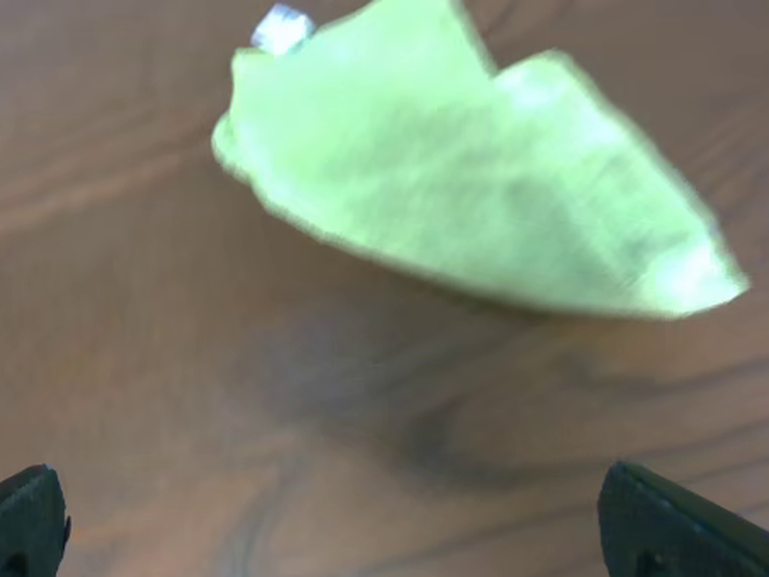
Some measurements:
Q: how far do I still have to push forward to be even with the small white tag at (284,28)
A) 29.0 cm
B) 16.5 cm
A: A)
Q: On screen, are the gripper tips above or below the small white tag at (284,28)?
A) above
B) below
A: B)
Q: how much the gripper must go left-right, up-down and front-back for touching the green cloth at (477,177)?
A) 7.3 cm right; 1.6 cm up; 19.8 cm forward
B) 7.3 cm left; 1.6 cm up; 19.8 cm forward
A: A)
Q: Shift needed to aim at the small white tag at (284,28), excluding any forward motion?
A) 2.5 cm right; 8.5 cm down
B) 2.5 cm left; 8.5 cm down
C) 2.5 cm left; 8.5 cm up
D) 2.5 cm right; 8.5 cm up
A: C)
